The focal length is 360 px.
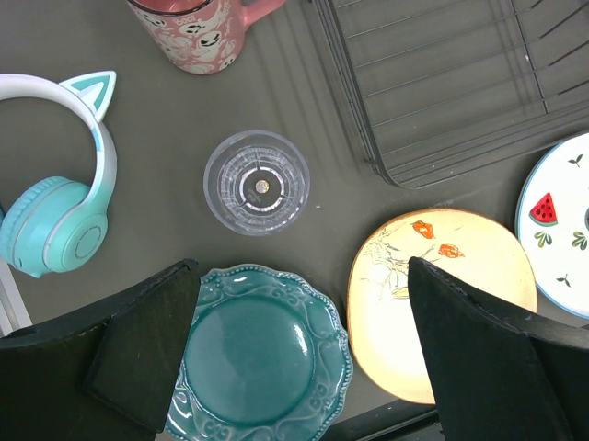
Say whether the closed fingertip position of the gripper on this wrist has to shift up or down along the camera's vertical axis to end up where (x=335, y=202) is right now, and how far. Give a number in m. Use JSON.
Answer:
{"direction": "up", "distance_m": 0.038}

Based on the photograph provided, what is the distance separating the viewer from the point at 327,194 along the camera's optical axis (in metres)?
0.375

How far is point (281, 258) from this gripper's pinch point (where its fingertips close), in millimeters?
227

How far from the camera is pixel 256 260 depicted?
0.373 meters

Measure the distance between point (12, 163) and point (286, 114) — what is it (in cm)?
27.9

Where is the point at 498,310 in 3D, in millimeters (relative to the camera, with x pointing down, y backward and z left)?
(22, -90, -50)

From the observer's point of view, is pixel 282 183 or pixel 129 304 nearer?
pixel 129 304

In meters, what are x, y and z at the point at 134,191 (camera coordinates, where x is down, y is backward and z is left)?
(-0.030, -0.363, 0.167)

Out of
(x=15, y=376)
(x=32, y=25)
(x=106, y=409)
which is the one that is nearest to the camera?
(x=15, y=376)

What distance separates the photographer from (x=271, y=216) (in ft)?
1.187

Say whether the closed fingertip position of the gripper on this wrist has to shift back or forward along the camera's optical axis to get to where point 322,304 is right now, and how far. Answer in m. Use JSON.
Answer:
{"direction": "forward", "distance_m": 0.206}

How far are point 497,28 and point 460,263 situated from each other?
0.253 m

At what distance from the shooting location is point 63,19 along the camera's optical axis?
355 millimetres

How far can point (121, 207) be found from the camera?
0.363m

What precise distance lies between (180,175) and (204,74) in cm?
10.6

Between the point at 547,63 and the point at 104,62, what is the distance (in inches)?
18.27

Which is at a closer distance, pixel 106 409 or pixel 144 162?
pixel 106 409

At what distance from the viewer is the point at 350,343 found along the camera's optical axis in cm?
35.6

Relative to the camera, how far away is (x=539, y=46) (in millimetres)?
383

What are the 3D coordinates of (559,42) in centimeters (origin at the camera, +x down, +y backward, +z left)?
(-19.3, -38.4, -28.0)

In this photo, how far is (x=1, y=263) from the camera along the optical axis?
35.9cm

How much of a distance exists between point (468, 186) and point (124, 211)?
36.0cm

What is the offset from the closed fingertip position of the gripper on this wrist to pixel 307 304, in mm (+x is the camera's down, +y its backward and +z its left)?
(64, -208, -8)

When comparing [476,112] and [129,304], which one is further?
[476,112]

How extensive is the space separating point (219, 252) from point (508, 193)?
315 mm

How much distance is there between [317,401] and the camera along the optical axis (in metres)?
0.364

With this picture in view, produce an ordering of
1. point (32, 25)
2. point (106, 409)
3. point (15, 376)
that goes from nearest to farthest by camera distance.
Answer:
1. point (15, 376)
2. point (106, 409)
3. point (32, 25)
